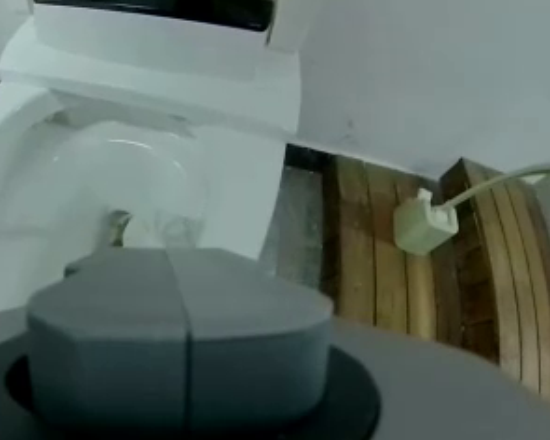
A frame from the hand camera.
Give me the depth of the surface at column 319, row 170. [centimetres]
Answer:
Judging by eye, the surface at column 319, row 170 is 83.0 cm from the camera.
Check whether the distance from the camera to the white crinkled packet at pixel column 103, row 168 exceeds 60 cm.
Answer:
There isn't a white crinkled packet in this view.
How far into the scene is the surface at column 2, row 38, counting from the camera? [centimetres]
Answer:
The picture puts the surface at column 2, row 38 at a depth of 39.3 cm.
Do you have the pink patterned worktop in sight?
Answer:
No
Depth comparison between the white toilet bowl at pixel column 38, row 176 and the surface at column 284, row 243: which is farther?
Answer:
Between the white toilet bowl at pixel column 38, row 176 and the surface at column 284, row 243, the one lying at greater depth is the surface at column 284, row 243.
